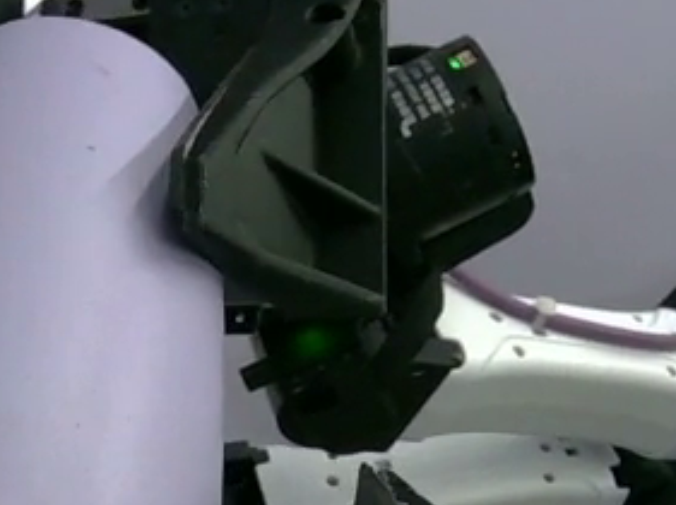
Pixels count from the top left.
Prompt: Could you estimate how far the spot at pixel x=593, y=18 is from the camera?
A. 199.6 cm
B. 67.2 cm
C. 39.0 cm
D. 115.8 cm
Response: B. 67.2 cm

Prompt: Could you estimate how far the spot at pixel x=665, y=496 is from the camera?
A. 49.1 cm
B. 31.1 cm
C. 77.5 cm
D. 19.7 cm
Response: A. 49.1 cm

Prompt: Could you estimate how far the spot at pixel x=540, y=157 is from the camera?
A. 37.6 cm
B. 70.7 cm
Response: B. 70.7 cm

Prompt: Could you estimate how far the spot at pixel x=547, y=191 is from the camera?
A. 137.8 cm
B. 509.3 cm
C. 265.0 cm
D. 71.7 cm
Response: D. 71.7 cm

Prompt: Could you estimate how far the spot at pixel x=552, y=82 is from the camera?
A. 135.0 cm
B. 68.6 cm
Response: B. 68.6 cm

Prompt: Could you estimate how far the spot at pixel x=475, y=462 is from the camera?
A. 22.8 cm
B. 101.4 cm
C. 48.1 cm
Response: C. 48.1 cm

